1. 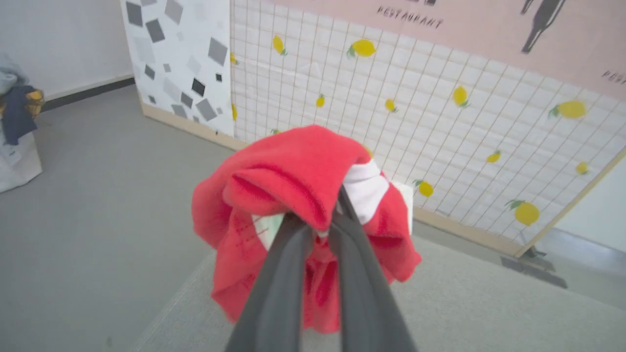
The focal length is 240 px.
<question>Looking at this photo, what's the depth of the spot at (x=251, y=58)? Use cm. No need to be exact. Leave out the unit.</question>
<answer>84</answer>
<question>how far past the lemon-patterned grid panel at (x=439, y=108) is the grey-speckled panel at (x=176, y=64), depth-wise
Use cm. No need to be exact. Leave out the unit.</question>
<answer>25</answer>
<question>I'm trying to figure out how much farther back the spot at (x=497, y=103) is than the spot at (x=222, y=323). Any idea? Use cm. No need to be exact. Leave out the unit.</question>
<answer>39</answer>
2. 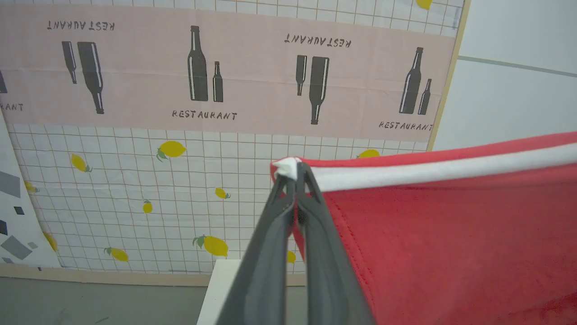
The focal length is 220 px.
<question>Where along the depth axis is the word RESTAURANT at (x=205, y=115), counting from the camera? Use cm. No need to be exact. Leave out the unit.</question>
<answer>59</answer>
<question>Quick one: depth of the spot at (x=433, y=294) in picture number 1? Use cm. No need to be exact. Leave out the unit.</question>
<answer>32</answer>
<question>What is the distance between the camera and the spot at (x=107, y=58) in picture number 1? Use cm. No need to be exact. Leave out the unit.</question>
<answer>129</answer>
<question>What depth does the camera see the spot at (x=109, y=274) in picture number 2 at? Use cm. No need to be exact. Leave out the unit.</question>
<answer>76</answer>
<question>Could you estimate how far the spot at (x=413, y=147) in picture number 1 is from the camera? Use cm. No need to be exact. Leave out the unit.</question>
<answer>80</answer>
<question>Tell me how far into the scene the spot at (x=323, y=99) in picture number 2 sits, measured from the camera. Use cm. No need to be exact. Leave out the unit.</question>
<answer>61</answer>
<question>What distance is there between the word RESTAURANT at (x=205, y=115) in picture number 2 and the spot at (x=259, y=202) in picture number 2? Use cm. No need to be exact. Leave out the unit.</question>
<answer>31</answer>
